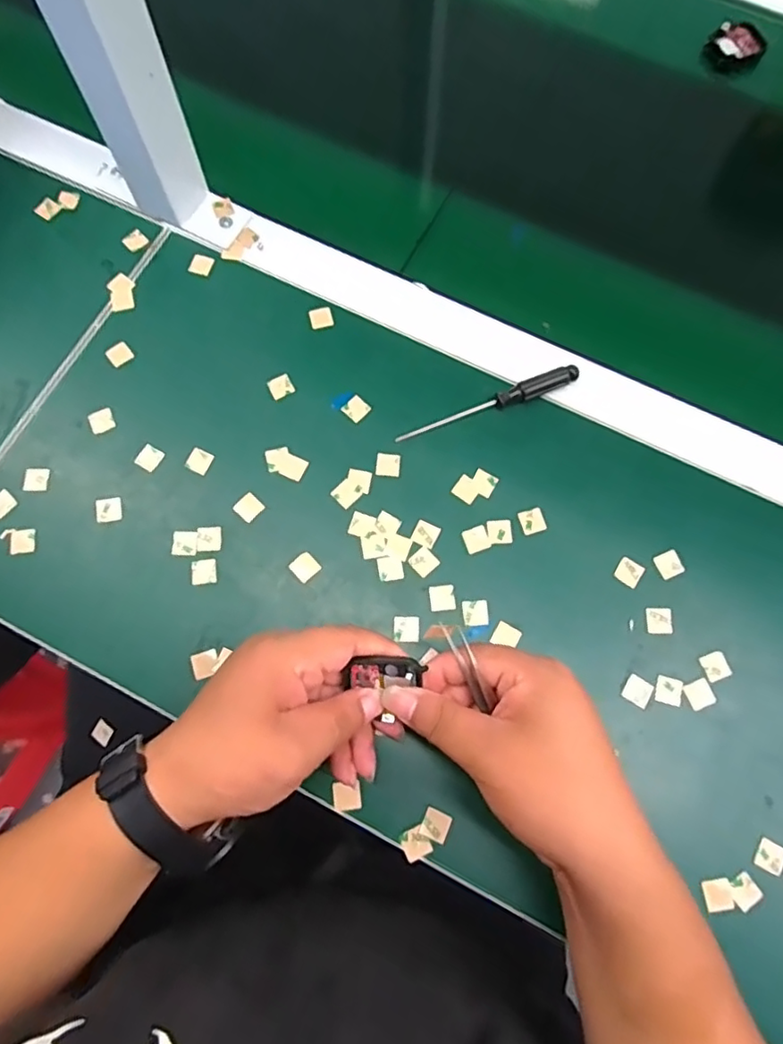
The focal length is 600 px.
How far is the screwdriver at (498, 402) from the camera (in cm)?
40.7
